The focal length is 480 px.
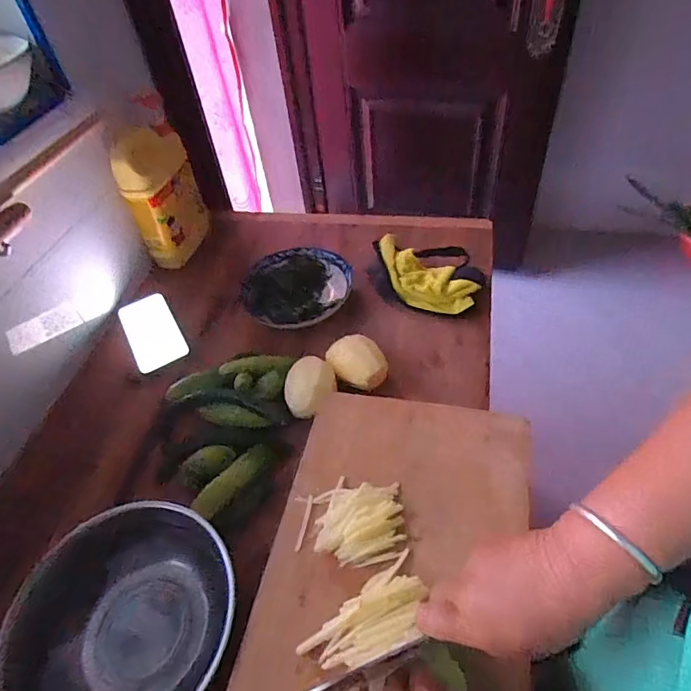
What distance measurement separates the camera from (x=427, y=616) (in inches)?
13.10

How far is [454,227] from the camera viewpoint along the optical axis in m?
0.86

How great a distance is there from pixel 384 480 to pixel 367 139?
1413 mm

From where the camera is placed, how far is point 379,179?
1765 millimetres

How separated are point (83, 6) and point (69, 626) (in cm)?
81.9

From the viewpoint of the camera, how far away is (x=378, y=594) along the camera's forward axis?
41.0 cm

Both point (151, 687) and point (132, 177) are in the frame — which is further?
point (132, 177)

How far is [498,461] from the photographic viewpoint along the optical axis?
500 millimetres

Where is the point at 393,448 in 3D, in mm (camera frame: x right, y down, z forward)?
(52, 112, 523)

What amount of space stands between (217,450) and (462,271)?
0.45m

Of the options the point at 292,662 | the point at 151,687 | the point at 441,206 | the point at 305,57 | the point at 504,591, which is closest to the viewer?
the point at 504,591

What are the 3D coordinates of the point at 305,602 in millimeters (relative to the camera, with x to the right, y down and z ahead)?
(-35, 227, 425)

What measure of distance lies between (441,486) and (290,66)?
149.5 centimetres

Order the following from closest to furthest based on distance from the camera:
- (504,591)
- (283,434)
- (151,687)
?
(504,591)
(151,687)
(283,434)

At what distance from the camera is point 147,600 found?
48.3cm

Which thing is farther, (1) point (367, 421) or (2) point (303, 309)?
(2) point (303, 309)

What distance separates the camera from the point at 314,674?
38.5 centimetres

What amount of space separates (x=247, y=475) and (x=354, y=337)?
0.739 feet

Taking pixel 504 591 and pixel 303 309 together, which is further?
pixel 303 309

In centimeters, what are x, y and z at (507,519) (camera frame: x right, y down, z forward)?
(15.4, 16.5, 45.6)

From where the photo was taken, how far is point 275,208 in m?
1.93

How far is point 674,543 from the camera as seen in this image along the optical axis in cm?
28.0

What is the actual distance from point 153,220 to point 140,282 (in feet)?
0.35
